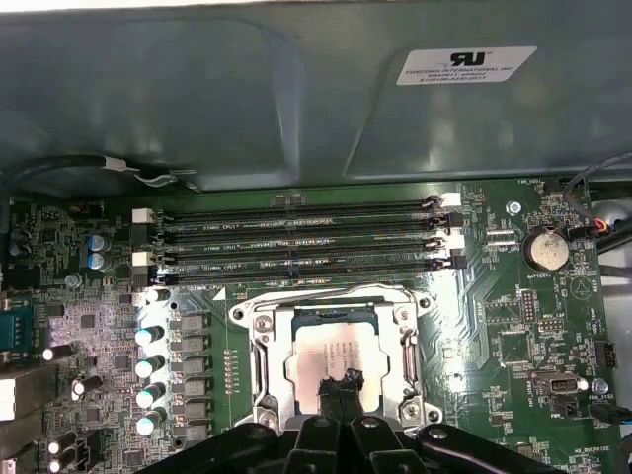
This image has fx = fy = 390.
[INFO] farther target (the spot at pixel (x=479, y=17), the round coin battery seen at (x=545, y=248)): the round coin battery seen at (x=545, y=248)
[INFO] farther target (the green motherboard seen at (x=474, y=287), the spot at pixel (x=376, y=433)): the green motherboard seen at (x=474, y=287)
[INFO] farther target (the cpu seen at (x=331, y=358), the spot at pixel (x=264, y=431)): the cpu seen at (x=331, y=358)
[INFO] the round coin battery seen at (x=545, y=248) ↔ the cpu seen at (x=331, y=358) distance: 12.4 centimeters
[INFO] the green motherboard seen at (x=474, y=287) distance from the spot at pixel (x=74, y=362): 20.7 centimeters
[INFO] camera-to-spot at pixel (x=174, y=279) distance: 19.6 centimeters
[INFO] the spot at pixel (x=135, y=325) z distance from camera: 19.6 centimeters
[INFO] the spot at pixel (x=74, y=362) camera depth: 19.3 centimeters
